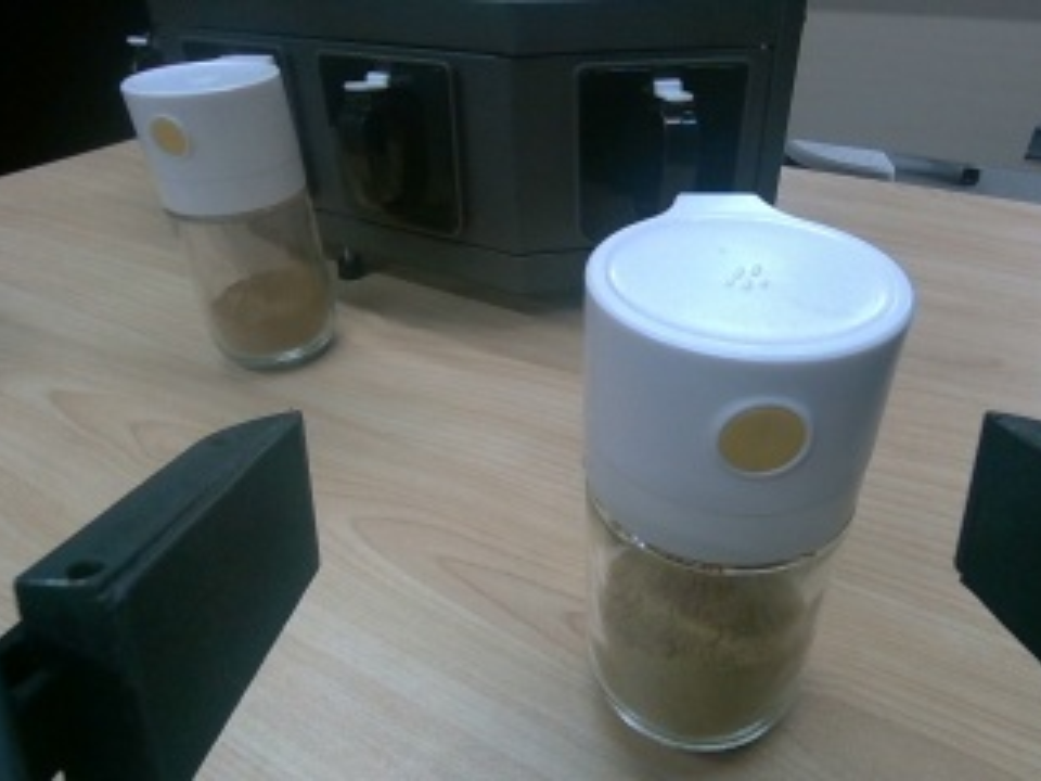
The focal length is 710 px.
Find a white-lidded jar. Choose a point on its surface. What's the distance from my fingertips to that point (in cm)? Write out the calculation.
Where the fingertips would meet: at (630, 432), depth ≈ 11.2 cm
White-lidded jar: at (749, 307), depth ≈ 12.8 cm
Ahead = object depth − fingertip depth = 12.8 − 11.2 = 1.6 cm
Right of the fingertips ≈ 2.3 cm
Down from the fingertips ≈ -2.2 cm
Distance = √(ahead² + right² + down²) = √(1.6² + 2.3² + (-2.2)²) = 3.6 cm
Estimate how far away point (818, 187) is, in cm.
57.5
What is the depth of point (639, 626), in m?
0.168
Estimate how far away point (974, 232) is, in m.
0.496
